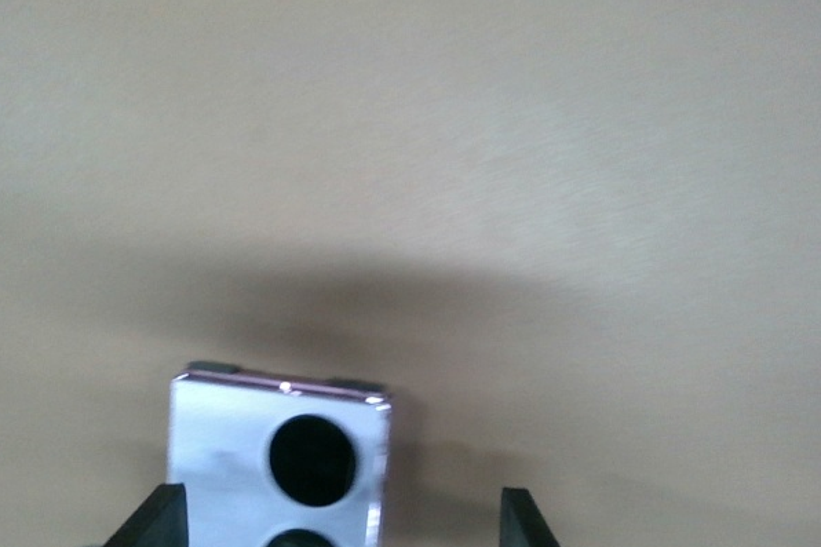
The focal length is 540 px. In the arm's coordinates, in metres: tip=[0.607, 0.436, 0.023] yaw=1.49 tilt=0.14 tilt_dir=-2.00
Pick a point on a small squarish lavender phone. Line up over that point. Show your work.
Small squarish lavender phone: pixel (280, 503)
Spot straight below the gripper: (355, 483)
Gap right in the image ~ -0.026 m
Gap up in the image ~ -0.008 m
Image right, in the arm's axes = (cos(yaw), sin(yaw)) = (cos(1.49), sin(1.49)) = (0.081, 0.997)
Image up, in the arm's axes = (-sin(yaw), cos(yaw)) = (-0.997, 0.081)
Move = gap right * image right + gap up * image up = -0.026 * (0.081, 0.997) + (-0.008) * (-0.997, 0.081) = (0.006, -0.027) m
Goal = tip + move = (0.607, 0.436) + (0.006, -0.027) = (0.613, 0.409) m
Distance to move = sqrt(0.006**2 + (-0.027)**2) = 0.028 m
Lined up to begin with (within 0.02 m)? 0.028 >= 0.02, so no
